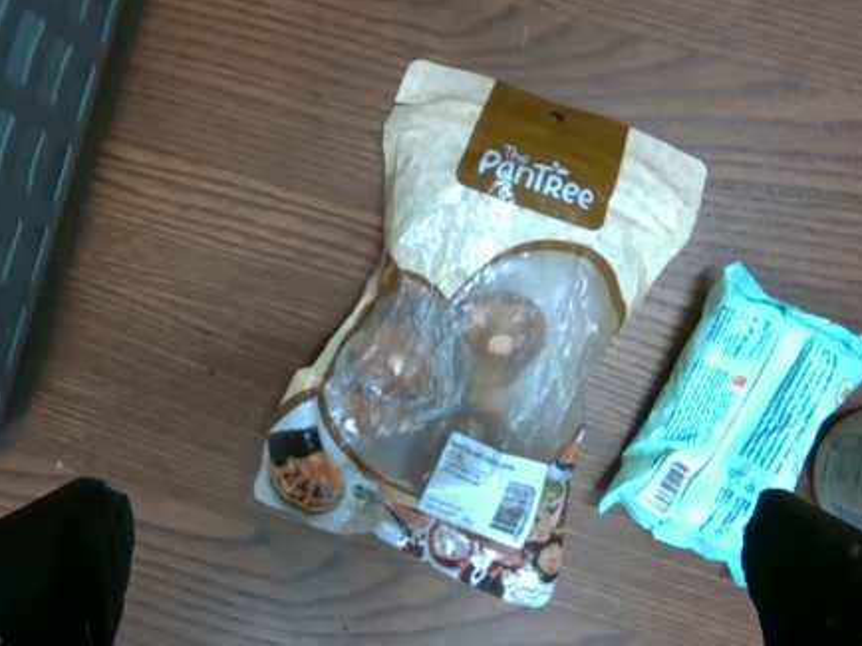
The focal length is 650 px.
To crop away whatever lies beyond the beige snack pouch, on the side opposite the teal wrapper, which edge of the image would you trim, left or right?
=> left
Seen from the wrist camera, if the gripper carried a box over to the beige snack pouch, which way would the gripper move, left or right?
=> right
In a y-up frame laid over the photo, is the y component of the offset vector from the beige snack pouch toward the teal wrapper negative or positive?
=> negative
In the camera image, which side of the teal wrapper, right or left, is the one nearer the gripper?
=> left
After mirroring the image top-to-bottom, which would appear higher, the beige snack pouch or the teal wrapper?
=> the teal wrapper
